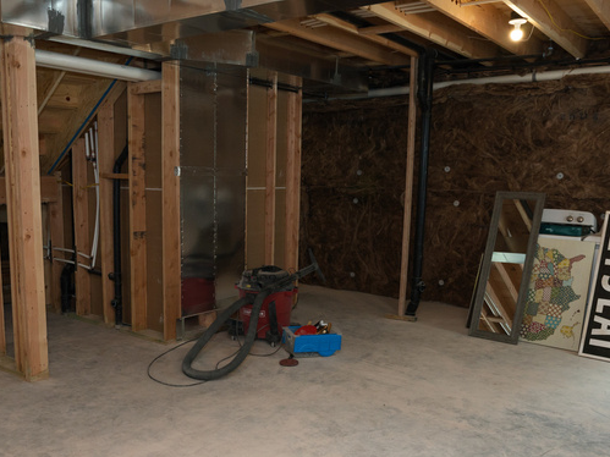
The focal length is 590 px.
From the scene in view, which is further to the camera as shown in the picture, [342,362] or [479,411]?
[342,362]

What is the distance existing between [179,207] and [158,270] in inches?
22.3

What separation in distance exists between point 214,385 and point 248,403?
382mm

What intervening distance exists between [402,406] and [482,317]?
1936 mm

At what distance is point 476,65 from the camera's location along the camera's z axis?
5949 mm

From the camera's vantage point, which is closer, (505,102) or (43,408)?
(43,408)

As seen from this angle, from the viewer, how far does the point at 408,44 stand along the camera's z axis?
5390 millimetres

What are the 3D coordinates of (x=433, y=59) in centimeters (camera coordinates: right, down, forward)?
(114, -150, 554)

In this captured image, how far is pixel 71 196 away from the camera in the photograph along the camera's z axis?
17.2ft

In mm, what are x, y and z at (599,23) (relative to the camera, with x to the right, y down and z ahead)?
(2334, -1603, 4999)

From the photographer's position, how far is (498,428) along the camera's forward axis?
3.22m

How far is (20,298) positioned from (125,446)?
56.9 inches

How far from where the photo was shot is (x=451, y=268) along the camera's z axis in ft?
20.7

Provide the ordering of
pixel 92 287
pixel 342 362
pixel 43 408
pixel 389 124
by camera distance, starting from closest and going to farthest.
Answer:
pixel 43 408 → pixel 342 362 → pixel 92 287 → pixel 389 124

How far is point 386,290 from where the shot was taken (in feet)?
22.3

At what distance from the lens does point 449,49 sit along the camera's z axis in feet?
17.5

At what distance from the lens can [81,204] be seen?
5.09 metres

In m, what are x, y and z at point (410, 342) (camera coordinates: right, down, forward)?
(0.87, 0.97, 4.86)

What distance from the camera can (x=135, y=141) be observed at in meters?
4.66

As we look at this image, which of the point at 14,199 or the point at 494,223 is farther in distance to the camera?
the point at 494,223

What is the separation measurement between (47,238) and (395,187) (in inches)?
146

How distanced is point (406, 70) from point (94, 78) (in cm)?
327

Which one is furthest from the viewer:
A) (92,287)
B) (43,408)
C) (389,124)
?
(389,124)
